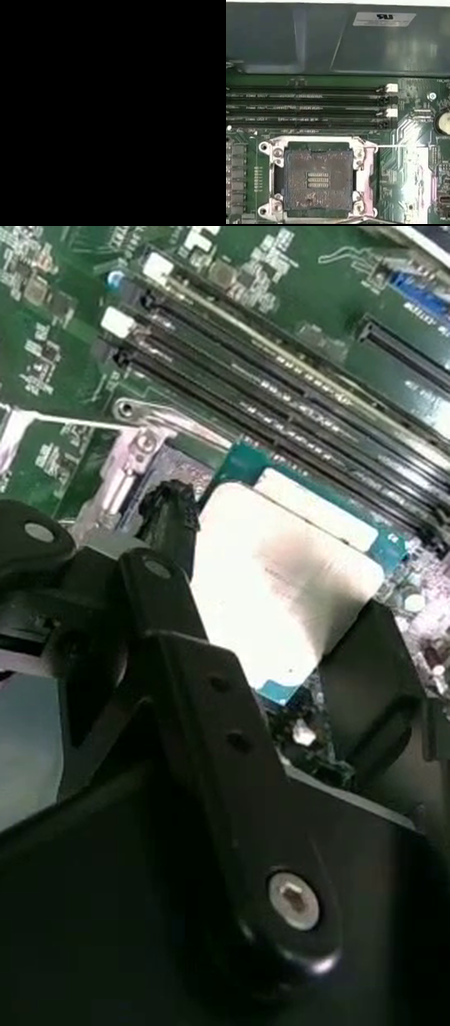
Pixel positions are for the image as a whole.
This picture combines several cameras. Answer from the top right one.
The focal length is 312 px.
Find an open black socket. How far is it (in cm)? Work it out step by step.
Location: (314, 179)
Edge pixels: (274, 182), (354, 183)
Size in the image = sqrt((354 - 274)^2 + (183 - 182)^2) = 80 px
Actual size: about 6.9 cm
Depth = focal length * actual size / size in the image = 312 * 6.9 / 80 = 26.9 cm
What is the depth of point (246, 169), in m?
0.27
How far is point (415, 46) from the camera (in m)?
0.20
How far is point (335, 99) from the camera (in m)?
0.27
